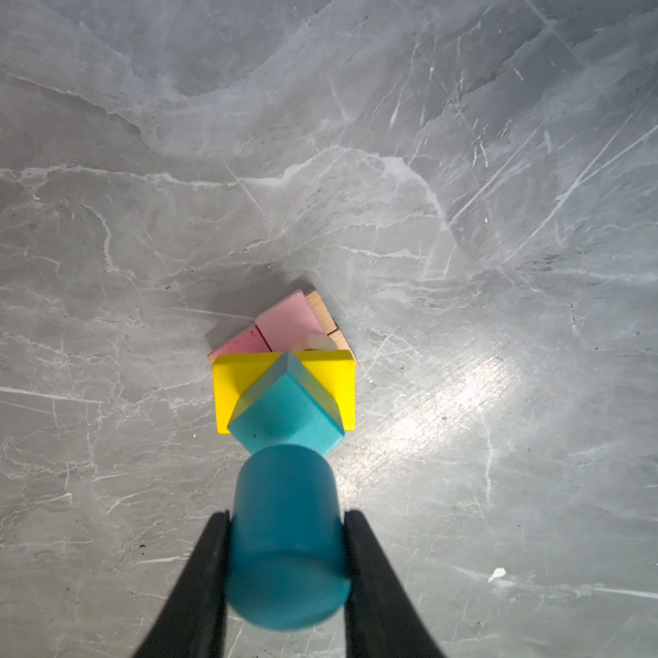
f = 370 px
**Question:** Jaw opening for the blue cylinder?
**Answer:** Roughly 25 mm.

